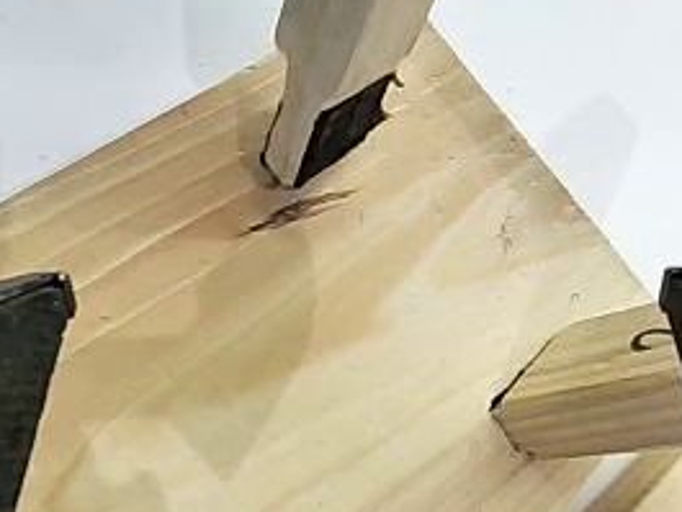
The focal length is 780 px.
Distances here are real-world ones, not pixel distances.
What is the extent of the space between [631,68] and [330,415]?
0.190 m

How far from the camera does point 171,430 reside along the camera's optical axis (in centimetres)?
17.0

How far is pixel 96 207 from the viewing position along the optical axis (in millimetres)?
183

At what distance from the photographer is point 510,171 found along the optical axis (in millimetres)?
223

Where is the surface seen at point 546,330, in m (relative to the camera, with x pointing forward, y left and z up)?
(0.209, -0.055, -0.020)

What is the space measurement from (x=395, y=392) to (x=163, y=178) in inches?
3.01

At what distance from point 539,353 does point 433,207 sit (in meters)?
0.048

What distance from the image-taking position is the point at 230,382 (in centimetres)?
17.7

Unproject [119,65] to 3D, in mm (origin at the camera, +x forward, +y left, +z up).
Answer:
(216, 61, 53)

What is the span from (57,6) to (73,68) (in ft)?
0.064

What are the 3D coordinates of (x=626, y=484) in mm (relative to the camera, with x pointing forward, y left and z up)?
(204, -75, -60)

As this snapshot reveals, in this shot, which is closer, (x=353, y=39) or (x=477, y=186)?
(x=353, y=39)

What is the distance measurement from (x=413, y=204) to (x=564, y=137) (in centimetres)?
8.7

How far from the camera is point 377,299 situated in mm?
195

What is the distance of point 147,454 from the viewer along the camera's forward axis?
0.167m

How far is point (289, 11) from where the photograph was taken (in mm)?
166

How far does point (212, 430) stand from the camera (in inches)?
6.77

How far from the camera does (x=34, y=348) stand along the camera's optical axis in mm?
92
